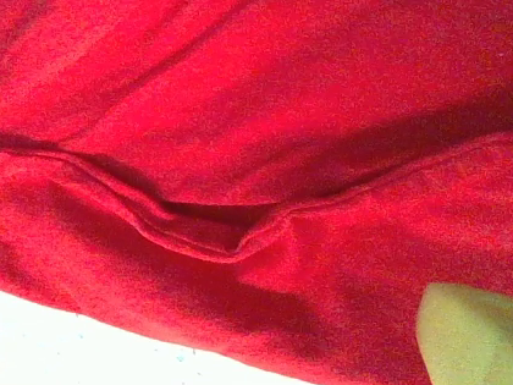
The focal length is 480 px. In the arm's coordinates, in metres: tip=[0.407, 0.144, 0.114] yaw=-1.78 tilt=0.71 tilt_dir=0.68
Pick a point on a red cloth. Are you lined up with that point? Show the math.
Red cloth: at (254, 95)
Where the gripper would land, going straight down: (341, 223)
Gap right in the picture ≈ -0.034 m
Gap up in the picture ≈ 0.045 m
Picture right, in the arm's axes = (cos(yaw), sin(yaw)) = (cos(-1.78), sin(-1.78)) = (-0.208, -0.978)
Picture up, in the arm's axes = (-sin(yaw), cos(yaw)) = (0.978, -0.208)
Move = gap right × picture right + gap up × picture up = -0.034 × (-0.208, -0.978) + 0.045 × (0.978, -0.208) = (0.051, 0.024) m
Target = tip + move = (0.407, 0.144) + (0.051, 0.024) = (0.458, 0.168) m
Distance to move = √(0.051² + 0.024²) = 0.056 m
Lined up (within 0.02 m)? 0.056 ≥ 0.02, so no
